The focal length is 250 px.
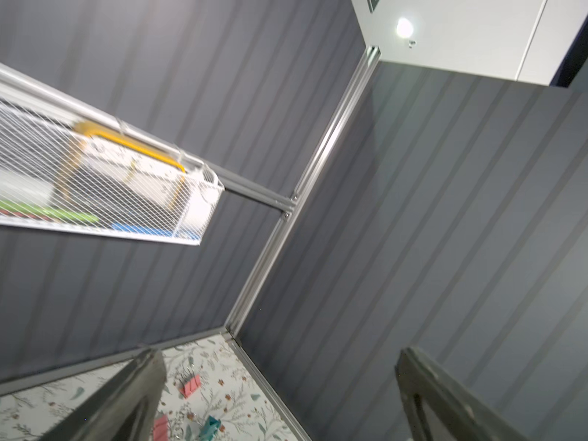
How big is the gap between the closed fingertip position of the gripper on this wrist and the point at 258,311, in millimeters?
783

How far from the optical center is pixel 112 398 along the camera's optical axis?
65 mm

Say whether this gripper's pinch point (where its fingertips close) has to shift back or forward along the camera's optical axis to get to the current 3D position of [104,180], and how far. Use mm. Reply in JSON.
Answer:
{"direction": "forward", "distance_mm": 199}

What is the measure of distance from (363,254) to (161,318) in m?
0.56

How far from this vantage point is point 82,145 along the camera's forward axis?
28.2cm

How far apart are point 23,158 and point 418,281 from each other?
725mm

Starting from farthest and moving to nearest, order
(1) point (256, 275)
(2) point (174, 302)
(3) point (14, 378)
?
(1) point (256, 275), (2) point (174, 302), (3) point (14, 378)

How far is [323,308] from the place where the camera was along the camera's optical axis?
723 mm

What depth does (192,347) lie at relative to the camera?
670 mm

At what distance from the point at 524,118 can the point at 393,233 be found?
0.35 meters

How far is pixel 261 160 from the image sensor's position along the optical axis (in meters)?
0.63

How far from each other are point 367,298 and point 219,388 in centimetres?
43.3

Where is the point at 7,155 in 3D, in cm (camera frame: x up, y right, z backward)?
(6.4, -30.3, -24.0)

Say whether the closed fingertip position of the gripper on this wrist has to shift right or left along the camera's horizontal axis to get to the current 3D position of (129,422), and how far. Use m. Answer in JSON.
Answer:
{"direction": "left", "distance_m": 0.046}

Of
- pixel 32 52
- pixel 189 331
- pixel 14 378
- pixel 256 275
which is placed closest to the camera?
pixel 32 52

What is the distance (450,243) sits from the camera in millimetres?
597

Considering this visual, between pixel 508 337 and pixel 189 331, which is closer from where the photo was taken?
pixel 508 337

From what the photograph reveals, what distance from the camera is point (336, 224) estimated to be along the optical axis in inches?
29.17

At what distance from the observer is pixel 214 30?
0.41 meters

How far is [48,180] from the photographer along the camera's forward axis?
0.26 meters

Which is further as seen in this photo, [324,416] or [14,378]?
[324,416]

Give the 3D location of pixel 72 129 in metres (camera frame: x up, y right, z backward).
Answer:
(0.110, -0.284, -0.298)

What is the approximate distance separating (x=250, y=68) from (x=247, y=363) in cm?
75.7

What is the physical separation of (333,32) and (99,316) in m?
0.80

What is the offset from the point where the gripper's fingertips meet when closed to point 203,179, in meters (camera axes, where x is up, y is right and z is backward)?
(0.116, -0.150, -0.318)

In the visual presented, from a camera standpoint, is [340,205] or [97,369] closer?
[97,369]

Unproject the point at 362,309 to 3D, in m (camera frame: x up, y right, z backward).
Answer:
(-0.220, 0.179, -0.669)
